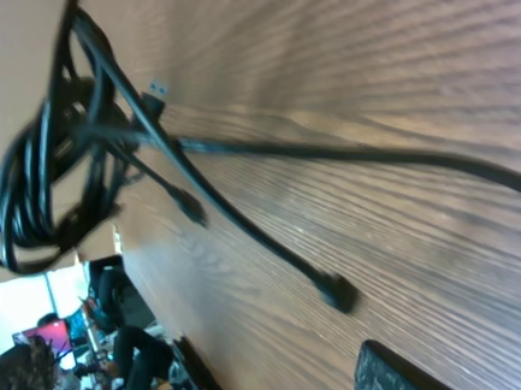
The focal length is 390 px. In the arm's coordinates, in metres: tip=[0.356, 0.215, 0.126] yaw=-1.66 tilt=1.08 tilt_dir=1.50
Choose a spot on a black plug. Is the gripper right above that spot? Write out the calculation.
Black plug: at (338, 289)
Going straight down, the gripper lands at: (517, 235)
Error right in the picture ≈ -0.085 m
Error up in the picture ≈ -0.082 m
Picture right, in the arm's axes = (cos(yaw), sin(yaw)) = (cos(-1.66), sin(-1.66)) = (-0.089, -0.996)
Picture up, in the arm's axes = (-sin(yaw), cos(yaw)) = (0.996, -0.089)
Move = error right × picture right + error up × picture up = -0.085 × (-0.089, -0.996) + (-0.082) × (0.996, -0.089) = (-0.074, 0.092) m
Target = tip + move = (0.356, 0.215) + (-0.074, 0.092) = (0.282, 0.307) m
Distance to move = √((-0.074)² + 0.092²) = 0.118 m
Lined up (within 0.02 m)? 0.118 ≥ 0.02, so no
